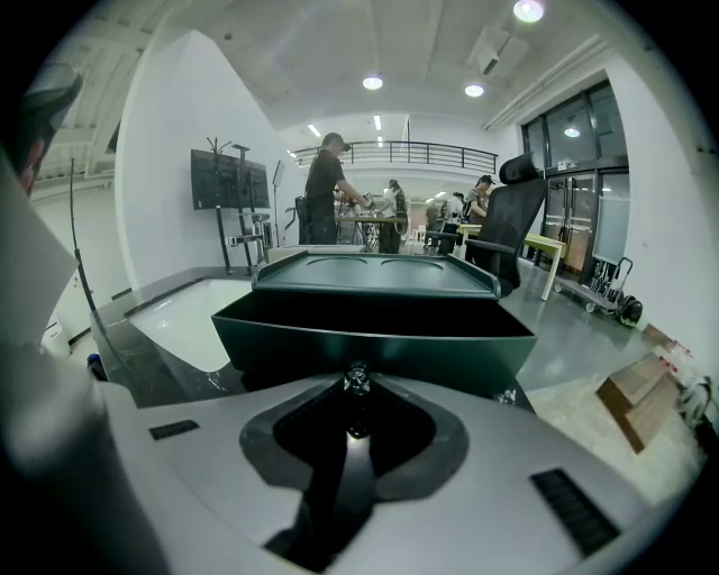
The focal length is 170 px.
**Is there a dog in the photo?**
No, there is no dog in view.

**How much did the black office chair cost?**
Can't tell from the photo.

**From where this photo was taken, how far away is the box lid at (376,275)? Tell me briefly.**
Somewhere near 0.16 m.

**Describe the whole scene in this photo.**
A wide fisheye view shows a bright, white-walled indoor space with a dark green open container on a dark table close to the camera. Behind it are a black office chair, a screen on the wall and several people around tables. A railing runs along an upper level, and there are glass doors on the right.

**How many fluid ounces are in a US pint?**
16 fluid ounces

